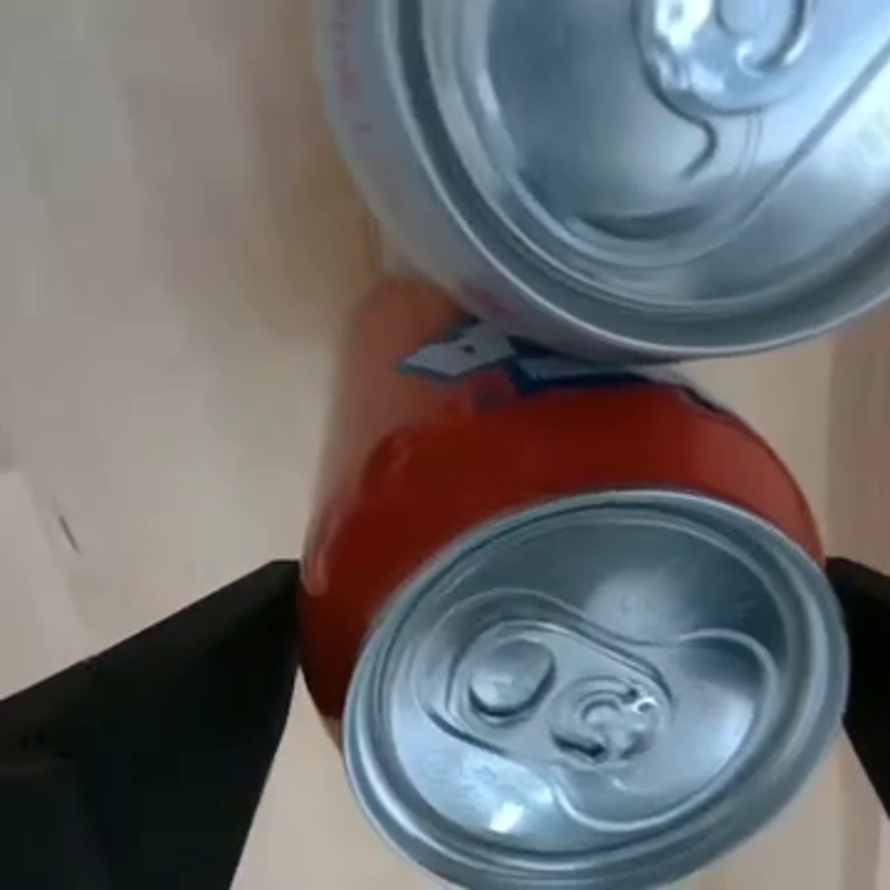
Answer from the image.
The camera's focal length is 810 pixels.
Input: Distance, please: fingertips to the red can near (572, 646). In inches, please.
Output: 1.0 in
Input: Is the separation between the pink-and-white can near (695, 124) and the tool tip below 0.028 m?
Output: No
